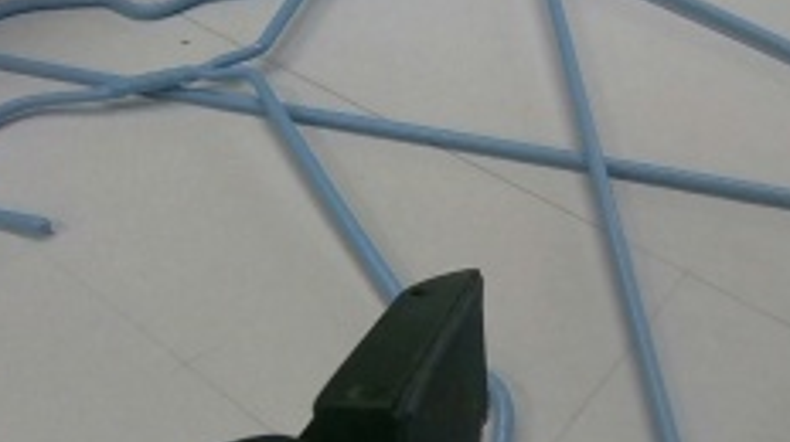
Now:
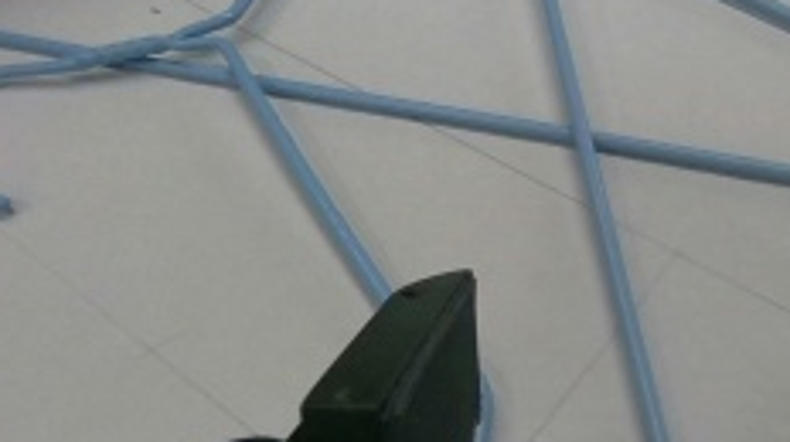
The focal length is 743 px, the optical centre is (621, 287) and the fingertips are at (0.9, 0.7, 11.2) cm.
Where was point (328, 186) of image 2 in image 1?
[354, 209]
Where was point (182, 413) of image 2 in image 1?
[216, 423]
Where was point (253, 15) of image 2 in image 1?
[280, 46]
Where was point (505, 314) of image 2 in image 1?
[523, 329]
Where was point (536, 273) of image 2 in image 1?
[552, 290]
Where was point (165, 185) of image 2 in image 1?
[197, 207]
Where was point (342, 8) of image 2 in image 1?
[364, 40]
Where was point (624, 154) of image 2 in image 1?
[635, 179]
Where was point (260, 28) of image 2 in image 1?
[286, 59]
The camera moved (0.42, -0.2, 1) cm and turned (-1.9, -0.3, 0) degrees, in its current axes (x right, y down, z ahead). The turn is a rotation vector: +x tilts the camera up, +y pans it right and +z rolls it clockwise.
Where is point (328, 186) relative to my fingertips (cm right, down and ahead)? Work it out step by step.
Match in image 1: (354, 209)
Lens distortion: small
Without the rotation = (354, 209) rotated by (1.9, 0.3, 0) degrees = (357, 184)
Parallax in x = 357 - 328 = 29 px
Pixels from centre = 357 - 621 = -264 px
Depth = (focal length * move right - pixels from centre * move ahead) / parallax = (743 * 0.42 - (-264) * 1) / 29 = (312.06 - (-264)) / 29 = 576.06 / 29 = 19.9 cm
Right of the camera = (x - centre x) * depth / focal length = (328 - 621) * 19.9 / 743 = -7.8 cm
Down from the camera = (y - centre y) * depth / focal length = (186 - 287) * 19.9 / 743 = -2.7 cm
From the fingertips = (right, down, depth) - fingertips = (-7.8, -2.7, 19.9) - (0.9, 0.7, 11.2) = (-8.7, -3.4, 8.7) cm
If I closed now, would that point be between the fingertips? no
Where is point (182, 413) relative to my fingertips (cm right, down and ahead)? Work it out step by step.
Match in image 1: (216, 423)
Lens distortion: small
Without the rotation = (216, 423) rotated by (1.9, 0.3, 0) degrees = (223, 397)
Parallax in x = 223 - 182 = 41 px
Pixels from centre = 223 - 621 = -398 px
Depth = (focal length * move right - pixels from centre * move ahead) / parallax = (743 * 0.42 - (-398) * 1) / 41 = (312.06 - (-398)) / 41 = 710.06 / 41 = 17.3 cm
Right of the camera = (x - centre x) * depth / focal length = (182 - 621) * 17.3 / 743 = -10.2 cm
Down from the camera = (y - centre y) * depth / focal length = (413 - 287) * 17.3 / 743 = 2.9 cm
From the fingertips = (right, down, depth) - fingertips = (-10.2, 2.9, 17.3) - (0.9, 0.7, 11.2) = (-11.1, 2.2, 6.1) cm
If I closed now, would that point be between the fingertips? no
